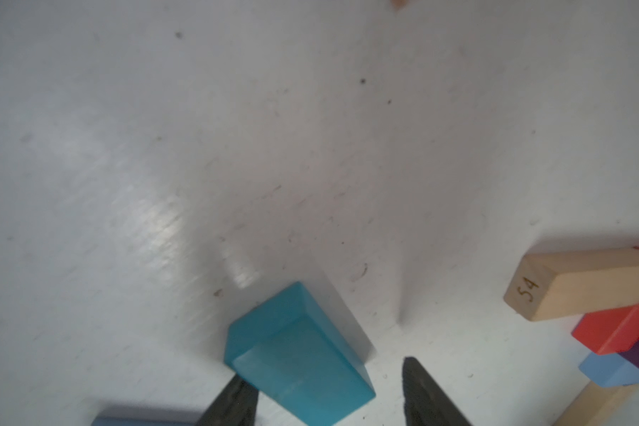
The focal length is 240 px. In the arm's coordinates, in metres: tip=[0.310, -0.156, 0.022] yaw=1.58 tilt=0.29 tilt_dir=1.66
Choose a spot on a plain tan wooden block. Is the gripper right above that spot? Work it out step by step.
Plain tan wooden block: at (562, 284)
Going straight down, the gripper lands at: (312, 357)
Offset right in the image ~ 0.103 m
Offset up in the image ~ 0.023 m
Image right, in the arm's axes = (cos(yaw), sin(yaw)) = (cos(1.58), sin(1.58)) = (-0.009, 1.000)
Image up, in the arm's axes = (-sin(yaw), cos(yaw)) = (-1.000, -0.009)
Move = offset right * image right + offset up * image up = 0.103 * (-0.009, 1.000) + 0.023 * (-1.000, -0.009) = (-0.024, 0.103) m
New position = tip + move = (0.310, -0.156) + (-0.024, 0.103) = (0.286, -0.053) m
Distance to move = sqrt((-0.024)**2 + 0.103**2) = 0.106 m
Lined up (within 0.02 m)? 0.106 >= 0.02, so no
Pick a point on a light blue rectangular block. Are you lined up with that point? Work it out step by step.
Light blue rectangular block: at (287, 349)
Going straight down, the gripper lands at: (312, 357)
Offset right in the image ~ -0.011 m
Offset up in the image ~ 0.021 m
Image right, in the arm's axes = (cos(yaw), sin(yaw)) = (cos(1.58), sin(1.58)) = (-0.009, 1.000)
Image up, in the arm's axes = (-sin(yaw), cos(yaw)) = (-1.000, -0.009)
Move = offset right * image right + offset up * image up = -0.011 * (-0.009, 1.000) + 0.021 * (-1.000, -0.009) = (-0.021, -0.011) m
New position = tip + move = (0.310, -0.156) + (-0.021, -0.011) = (0.289, -0.167) m
Distance to move = sqrt((-0.021)**2 + (-0.011)**2) = 0.024 m
Lined up (within 0.02 m)? 0.024 >= 0.02, so no
